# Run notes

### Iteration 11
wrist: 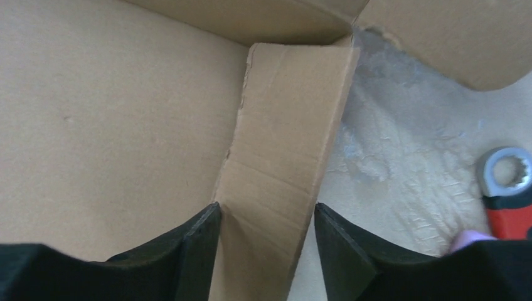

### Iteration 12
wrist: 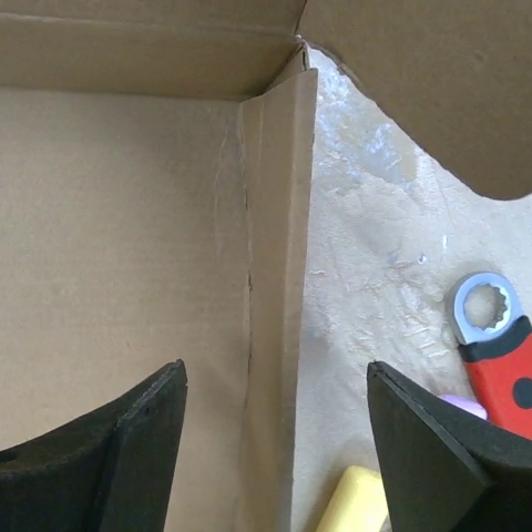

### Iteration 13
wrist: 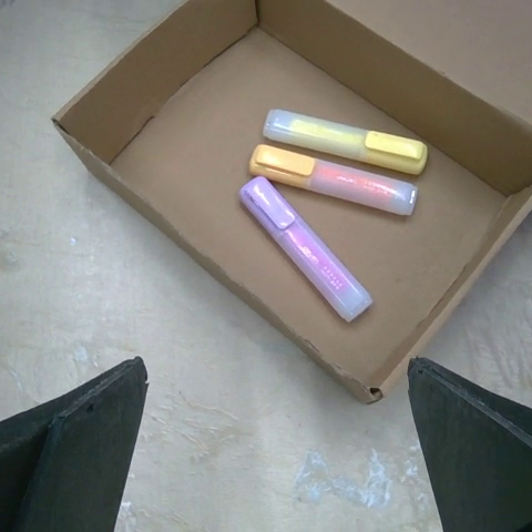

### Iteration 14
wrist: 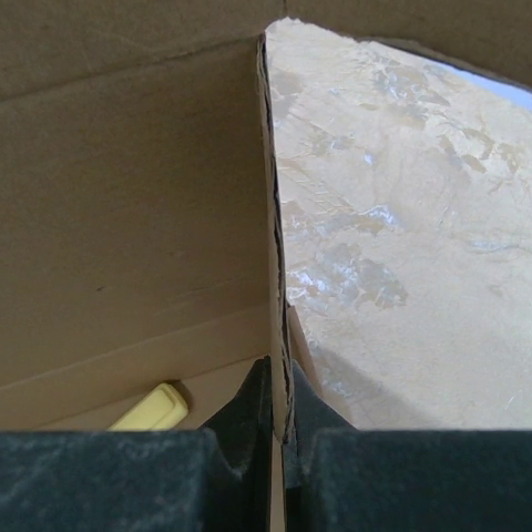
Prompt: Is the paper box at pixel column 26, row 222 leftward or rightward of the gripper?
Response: left

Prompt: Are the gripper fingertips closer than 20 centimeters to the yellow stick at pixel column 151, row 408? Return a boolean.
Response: true

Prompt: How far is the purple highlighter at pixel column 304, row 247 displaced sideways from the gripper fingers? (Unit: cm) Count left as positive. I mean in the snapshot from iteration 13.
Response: -1.5

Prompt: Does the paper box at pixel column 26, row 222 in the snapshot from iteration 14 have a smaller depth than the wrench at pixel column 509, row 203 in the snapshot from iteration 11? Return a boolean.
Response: true

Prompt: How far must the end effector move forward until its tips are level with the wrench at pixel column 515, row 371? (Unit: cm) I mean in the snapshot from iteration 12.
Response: 2.9

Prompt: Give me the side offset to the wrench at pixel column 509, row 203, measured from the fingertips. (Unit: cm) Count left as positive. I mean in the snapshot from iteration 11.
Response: -14.7

